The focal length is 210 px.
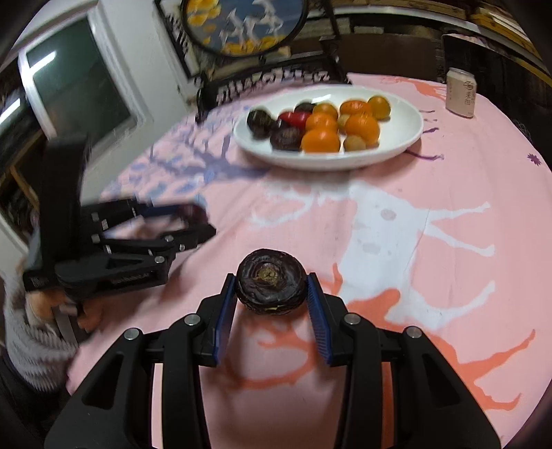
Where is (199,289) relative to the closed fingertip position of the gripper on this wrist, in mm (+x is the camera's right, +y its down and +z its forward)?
(-61, 16, 30)

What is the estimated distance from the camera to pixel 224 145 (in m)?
0.317

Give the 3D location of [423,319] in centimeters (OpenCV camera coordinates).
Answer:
(9.4, 5.8, 9.8)

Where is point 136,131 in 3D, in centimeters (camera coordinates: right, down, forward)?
(-86.6, -59.3, 103.9)

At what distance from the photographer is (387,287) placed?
0.396ft

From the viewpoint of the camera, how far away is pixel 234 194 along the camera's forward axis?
0.228 m

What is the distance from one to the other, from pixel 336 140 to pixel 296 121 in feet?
0.262

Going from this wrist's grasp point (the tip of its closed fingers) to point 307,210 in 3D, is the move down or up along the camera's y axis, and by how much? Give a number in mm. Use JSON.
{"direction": "up", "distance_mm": 50}

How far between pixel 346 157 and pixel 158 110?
1.417 m

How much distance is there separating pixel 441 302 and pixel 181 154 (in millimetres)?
433

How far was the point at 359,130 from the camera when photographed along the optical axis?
7.76 inches

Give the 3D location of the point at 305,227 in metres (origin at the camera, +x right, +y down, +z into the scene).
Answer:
(0.026, 0.002, 0.174)

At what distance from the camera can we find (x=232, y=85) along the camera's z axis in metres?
0.466

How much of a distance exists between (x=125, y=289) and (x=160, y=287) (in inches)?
2.53

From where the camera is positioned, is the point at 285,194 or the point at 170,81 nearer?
the point at 285,194

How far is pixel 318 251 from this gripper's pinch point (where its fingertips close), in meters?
0.045

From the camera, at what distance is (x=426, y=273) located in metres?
0.116

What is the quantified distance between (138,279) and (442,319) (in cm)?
19.9

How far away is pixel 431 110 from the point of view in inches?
10.26

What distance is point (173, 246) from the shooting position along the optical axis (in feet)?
0.488

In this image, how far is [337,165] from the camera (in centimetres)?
17.9

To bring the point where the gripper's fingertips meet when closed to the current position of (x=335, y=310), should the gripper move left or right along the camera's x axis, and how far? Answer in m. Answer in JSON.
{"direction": "right", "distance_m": 0.026}

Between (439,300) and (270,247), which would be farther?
(270,247)

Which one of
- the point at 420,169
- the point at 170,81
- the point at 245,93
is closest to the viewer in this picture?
the point at 420,169

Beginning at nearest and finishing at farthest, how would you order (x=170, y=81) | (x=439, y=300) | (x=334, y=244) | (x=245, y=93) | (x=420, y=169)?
(x=439, y=300), (x=334, y=244), (x=420, y=169), (x=245, y=93), (x=170, y=81)

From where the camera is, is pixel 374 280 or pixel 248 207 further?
pixel 248 207

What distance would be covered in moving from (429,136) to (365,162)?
150mm
